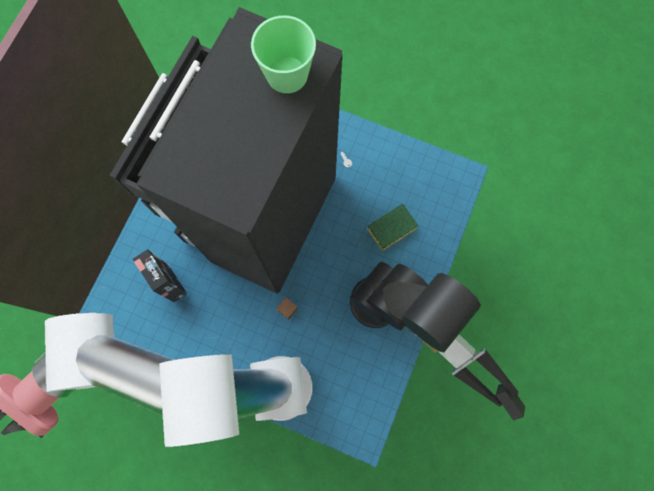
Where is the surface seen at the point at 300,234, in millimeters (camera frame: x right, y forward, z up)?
(-59, 1258, 24)

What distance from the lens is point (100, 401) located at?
191.2 centimetres

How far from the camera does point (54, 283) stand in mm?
1649

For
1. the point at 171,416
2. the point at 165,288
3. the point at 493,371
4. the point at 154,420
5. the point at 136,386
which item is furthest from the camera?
the point at 154,420

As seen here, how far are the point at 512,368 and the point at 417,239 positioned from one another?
82.6cm

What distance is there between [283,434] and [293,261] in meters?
0.814

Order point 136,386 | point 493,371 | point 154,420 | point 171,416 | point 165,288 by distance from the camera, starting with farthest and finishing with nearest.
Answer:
1. point 154,420
2. point 165,288
3. point 493,371
4. point 136,386
5. point 171,416

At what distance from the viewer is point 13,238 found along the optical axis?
4.542ft

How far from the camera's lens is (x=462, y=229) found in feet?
4.534

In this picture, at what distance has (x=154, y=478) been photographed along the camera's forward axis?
1.856m

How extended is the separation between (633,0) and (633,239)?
3.263 feet

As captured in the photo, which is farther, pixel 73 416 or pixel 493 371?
pixel 73 416

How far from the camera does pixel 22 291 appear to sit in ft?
4.953

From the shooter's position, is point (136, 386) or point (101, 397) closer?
point (136, 386)

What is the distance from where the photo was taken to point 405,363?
130.7 cm

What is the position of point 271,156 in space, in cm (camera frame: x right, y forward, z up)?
(-8.1, 83.4, 13.0)

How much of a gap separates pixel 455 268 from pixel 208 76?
1.366 meters

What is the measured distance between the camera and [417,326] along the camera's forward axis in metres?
0.929

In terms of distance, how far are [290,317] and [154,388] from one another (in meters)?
0.527

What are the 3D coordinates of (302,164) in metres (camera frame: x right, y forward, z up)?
(-0.040, 0.950, 0.136)

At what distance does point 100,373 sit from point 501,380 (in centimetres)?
73.4

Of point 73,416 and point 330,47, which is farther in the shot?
point 73,416

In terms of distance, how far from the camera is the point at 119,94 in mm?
1590
